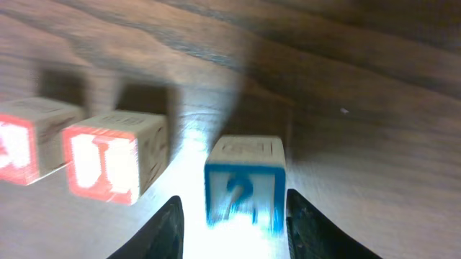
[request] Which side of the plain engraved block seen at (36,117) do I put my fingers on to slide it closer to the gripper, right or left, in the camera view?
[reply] left
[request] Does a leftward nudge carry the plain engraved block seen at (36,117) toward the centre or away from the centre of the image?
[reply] away from the centre
